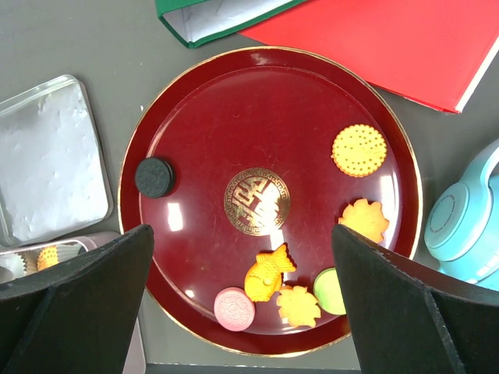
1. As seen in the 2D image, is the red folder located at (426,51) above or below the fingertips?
Above.
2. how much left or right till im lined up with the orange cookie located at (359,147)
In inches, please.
Right 4.2 inches.
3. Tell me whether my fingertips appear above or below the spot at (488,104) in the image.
Below.
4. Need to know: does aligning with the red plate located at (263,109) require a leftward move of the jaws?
No.
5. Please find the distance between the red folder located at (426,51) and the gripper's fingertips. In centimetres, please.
23.1 centimetres.
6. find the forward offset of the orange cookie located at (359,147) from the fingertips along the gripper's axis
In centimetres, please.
12.9 centimetres.
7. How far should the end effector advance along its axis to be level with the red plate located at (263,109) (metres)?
0.184 metres.
